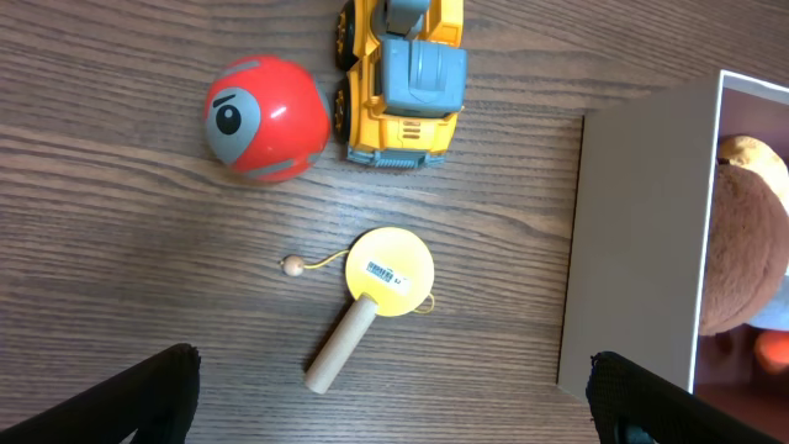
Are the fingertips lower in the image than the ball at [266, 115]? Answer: Yes
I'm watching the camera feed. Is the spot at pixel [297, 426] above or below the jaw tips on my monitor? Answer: Below
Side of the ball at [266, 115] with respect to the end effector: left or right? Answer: Left
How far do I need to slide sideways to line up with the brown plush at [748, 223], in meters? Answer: Right: 0.183 m
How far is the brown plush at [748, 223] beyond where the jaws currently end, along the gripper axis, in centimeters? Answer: Roughly 11.5 cm
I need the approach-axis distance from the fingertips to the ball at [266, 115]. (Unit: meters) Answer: Roughly 0.100 m
